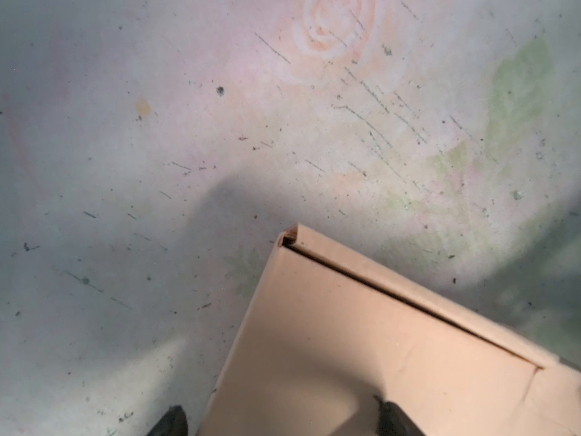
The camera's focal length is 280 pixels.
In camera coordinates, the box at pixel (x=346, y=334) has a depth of 0.09 m.
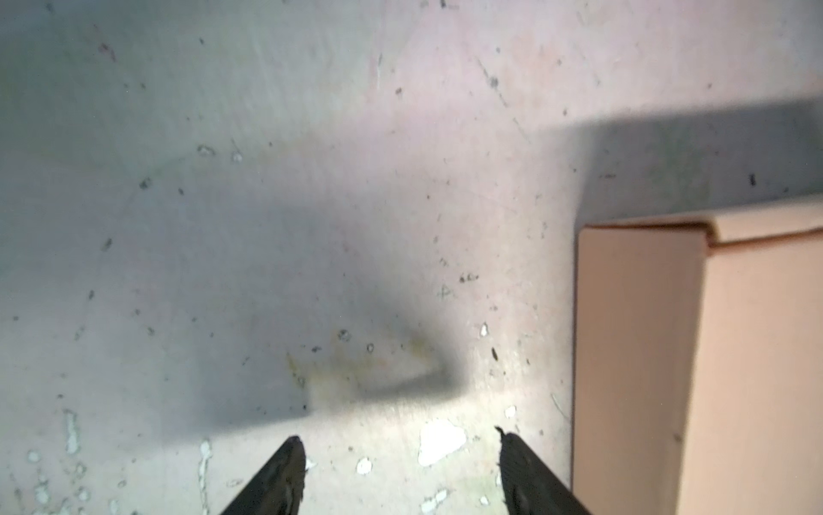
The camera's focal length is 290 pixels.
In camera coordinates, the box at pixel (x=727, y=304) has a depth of 0.07 m.
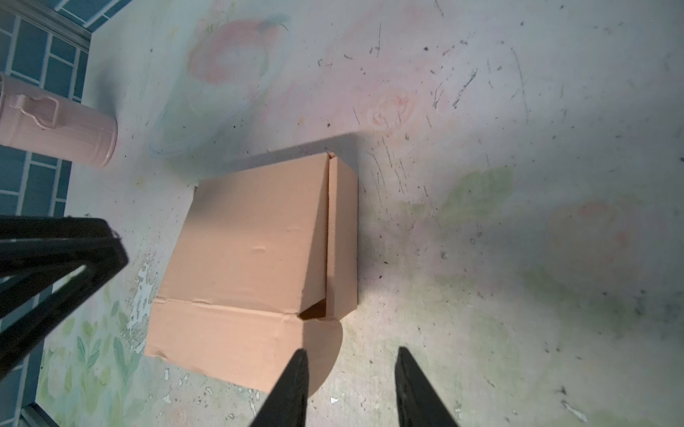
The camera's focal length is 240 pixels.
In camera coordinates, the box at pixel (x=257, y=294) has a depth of 0.15 m.
